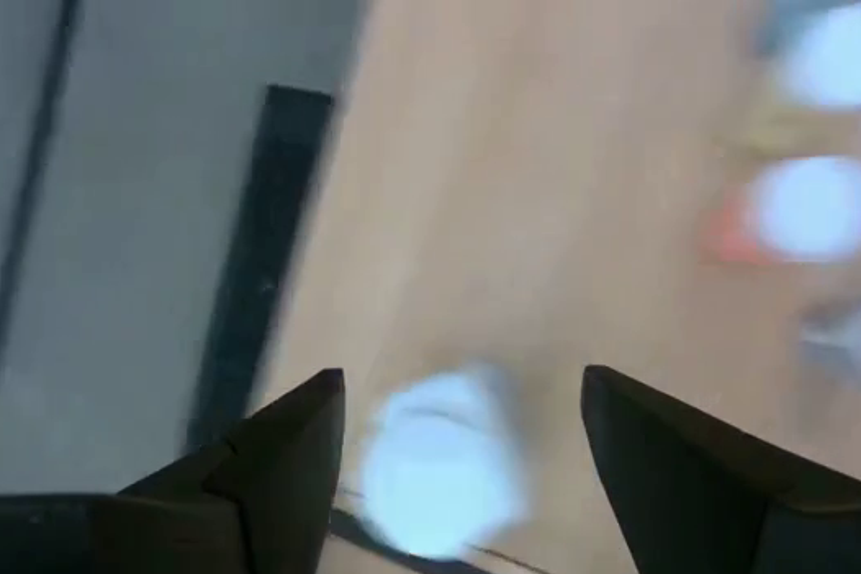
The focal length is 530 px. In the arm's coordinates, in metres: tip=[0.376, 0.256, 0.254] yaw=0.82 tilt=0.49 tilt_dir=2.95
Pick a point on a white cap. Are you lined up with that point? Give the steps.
White cap: pixel (819, 195)
Spot straight below the gripper: (513, 363)
Error right in the picture ≈ 0.083 m
Error up in the picture ≈ 0.047 m
Picture right, in the arm's axes = (cos(yaw), sin(yaw)) = (cos(0.82), sin(0.82)) = (0.682, 0.731)
Picture up, in the arm's axes = (-sin(yaw), cos(yaw)) = (-0.731, 0.682)
Move = error right × picture right + error up × picture up = 0.083 × (0.682, 0.731) + 0.047 × (-0.731, 0.682) = (0.022, 0.093) m
New position = tip + move = (0.376, 0.256) + (0.022, 0.093) = (0.398, 0.349) m
Length of the move = √(0.022² + 0.093²) = 0.096 m
Lined up (within 0.02 m)? 0.096 ≥ 0.02, so no
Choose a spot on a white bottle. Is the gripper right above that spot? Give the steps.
White bottle: pixel (444, 476)
Spot straight below the gripper: (513, 363)
Error right in the picture ≈ -0.010 m
Error up in the picture ≈ -0.024 m
Picture right, in the arm's axes = (cos(yaw), sin(yaw)) = (cos(0.82), sin(0.82)) = (0.682, 0.731)
Picture up, in the arm's axes = (-sin(yaw), cos(yaw)) = (-0.731, 0.682)
Move = error right × picture right + error up × picture up = -0.010 × (0.682, 0.731) + (-0.024) × (-0.731, 0.682) = (0.011, -0.024) m
New position = tip + move = (0.376, 0.256) + (0.011, -0.024) = (0.387, 0.232) m
Length of the move = √(0.011² + (-0.024)²) = 0.026 m
Lined up (within 0.02 m)? 0.026 ≥ 0.02, so no
